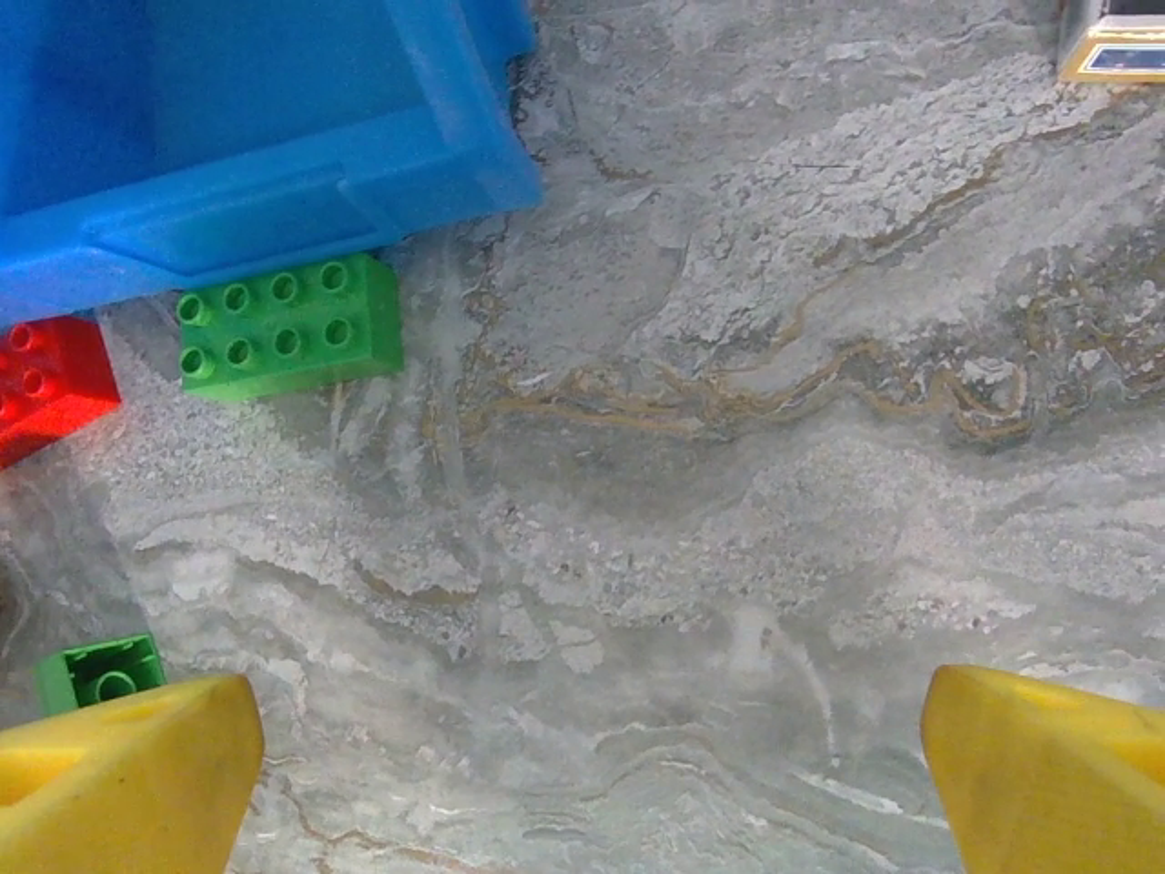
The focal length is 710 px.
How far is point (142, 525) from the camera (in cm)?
23.2
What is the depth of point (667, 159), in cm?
20.4
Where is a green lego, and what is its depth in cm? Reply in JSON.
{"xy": [314, 326], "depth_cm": 20.2}
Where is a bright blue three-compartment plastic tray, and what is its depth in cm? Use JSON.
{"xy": [192, 144], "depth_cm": 23.9}
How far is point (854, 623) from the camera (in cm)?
17.9
